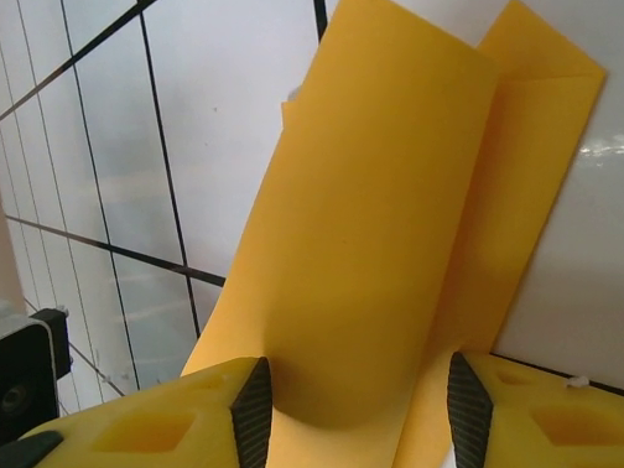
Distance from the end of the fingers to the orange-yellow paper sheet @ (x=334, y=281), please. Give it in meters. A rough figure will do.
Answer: 0.02 meters
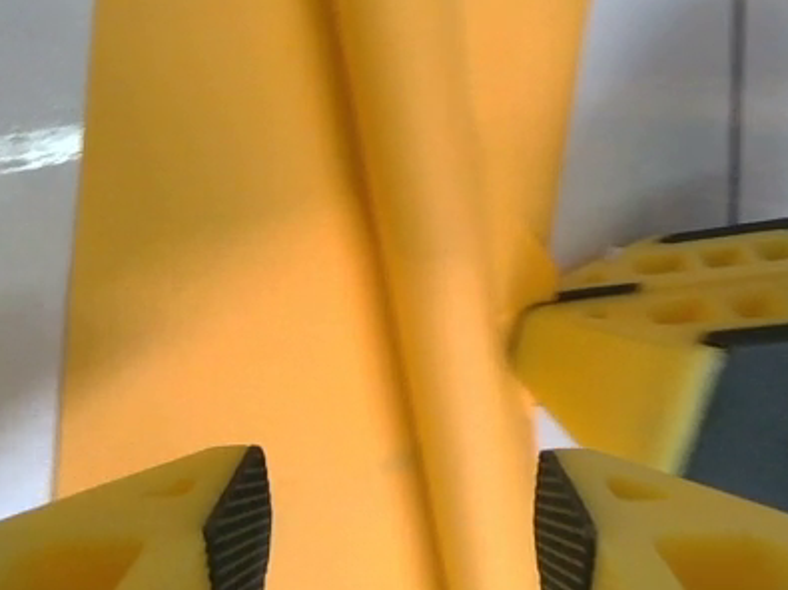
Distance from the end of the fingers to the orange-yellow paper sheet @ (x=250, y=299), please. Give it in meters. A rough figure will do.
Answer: 0.04 meters
